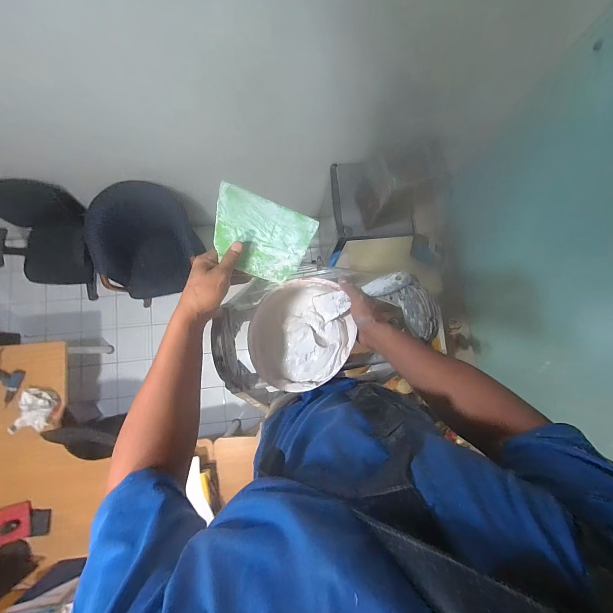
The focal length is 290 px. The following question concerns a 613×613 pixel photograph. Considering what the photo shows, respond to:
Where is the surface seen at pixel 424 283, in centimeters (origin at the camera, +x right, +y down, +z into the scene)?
(63.7, -12.5, 158.9)

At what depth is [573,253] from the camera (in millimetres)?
1241

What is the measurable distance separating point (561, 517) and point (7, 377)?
246.2 centimetres

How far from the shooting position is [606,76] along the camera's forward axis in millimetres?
911

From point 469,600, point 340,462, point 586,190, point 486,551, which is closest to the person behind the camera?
point 469,600

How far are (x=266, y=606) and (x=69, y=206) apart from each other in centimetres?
248.3

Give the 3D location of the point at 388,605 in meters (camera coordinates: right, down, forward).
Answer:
(0.045, 0.165, 0.161)

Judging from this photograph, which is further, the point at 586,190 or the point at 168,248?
the point at 168,248

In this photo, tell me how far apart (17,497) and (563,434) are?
2.531 m

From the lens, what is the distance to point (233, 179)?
2434mm

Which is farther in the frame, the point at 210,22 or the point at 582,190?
the point at 210,22

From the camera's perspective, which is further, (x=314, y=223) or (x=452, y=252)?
(x=452, y=252)

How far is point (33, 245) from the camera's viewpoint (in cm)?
214.8

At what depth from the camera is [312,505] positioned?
0.229 meters

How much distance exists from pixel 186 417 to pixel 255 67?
2.161 meters

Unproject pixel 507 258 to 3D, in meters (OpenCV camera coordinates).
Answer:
(1.112, -0.265, 1.622)

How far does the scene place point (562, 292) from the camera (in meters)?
1.359

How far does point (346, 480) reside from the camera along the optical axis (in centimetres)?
26.7

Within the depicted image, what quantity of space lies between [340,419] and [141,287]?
7.902ft

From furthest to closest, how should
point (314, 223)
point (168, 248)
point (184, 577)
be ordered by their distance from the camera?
point (168, 248)
point (314, 223)
point (184, 577)

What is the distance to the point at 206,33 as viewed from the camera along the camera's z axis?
5.829 feet

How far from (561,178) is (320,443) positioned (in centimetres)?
145.2

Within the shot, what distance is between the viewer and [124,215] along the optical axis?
6.849 feet
